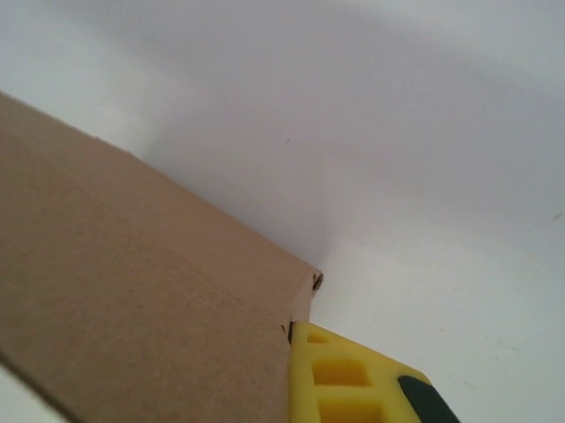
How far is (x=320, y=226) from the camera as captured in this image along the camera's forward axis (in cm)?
22.8

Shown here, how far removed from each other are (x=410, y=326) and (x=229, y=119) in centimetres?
18.3

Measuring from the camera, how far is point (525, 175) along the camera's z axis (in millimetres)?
218

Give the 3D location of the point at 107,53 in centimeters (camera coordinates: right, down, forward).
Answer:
(-13.4, -12.0, 25.9)

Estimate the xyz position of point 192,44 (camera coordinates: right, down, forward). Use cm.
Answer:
(-6.8, -12.3, 25.2)

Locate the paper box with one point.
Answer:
[150,290]

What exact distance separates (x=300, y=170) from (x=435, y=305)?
4.81 inches

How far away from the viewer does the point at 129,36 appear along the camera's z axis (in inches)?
10.17

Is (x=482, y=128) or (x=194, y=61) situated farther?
(x=194, y=61)

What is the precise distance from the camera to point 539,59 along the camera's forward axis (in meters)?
0.225

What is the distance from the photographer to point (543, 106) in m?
0.221

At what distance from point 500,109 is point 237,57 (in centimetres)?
18.2

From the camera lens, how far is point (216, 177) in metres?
0.239

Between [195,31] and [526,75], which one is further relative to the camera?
[195,31]

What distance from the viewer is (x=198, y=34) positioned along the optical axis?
252 mm

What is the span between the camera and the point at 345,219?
0.227m

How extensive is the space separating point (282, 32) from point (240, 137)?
8.2 centimetres
